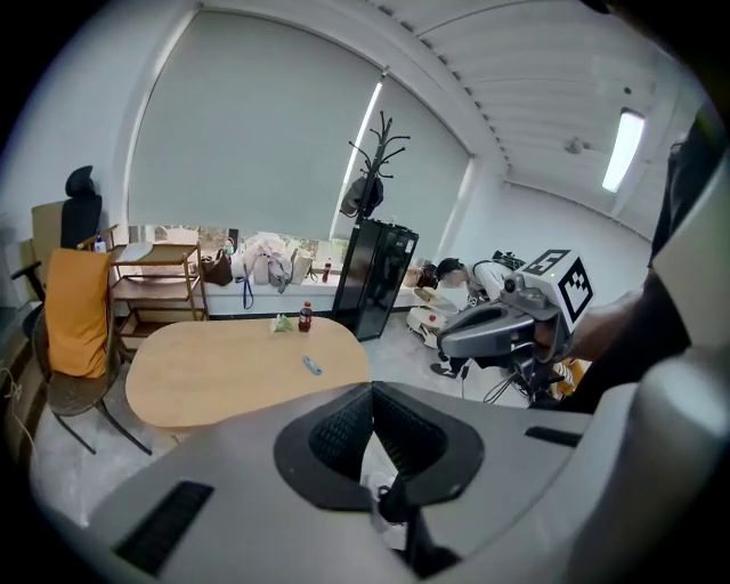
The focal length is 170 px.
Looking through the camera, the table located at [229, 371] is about 0.5 m away.
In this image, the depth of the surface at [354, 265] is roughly 1.3 m.
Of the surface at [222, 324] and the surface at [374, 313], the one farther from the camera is the surface at [374, 313].
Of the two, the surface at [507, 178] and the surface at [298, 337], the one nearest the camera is the surface at [298, 337].
